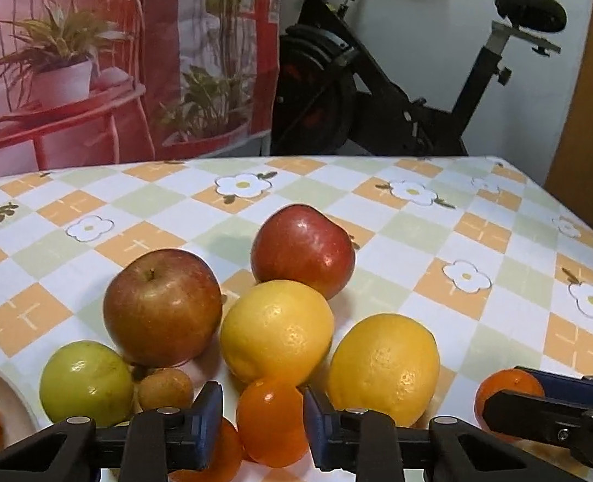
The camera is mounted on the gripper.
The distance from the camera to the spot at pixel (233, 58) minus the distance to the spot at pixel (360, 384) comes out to 92.8cm.
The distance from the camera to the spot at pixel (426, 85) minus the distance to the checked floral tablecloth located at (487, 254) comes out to 101.2cm.
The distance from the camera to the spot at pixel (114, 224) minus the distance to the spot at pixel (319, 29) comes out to -88.9cm.
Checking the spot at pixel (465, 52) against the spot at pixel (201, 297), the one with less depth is the spot at pixel (201, 297).
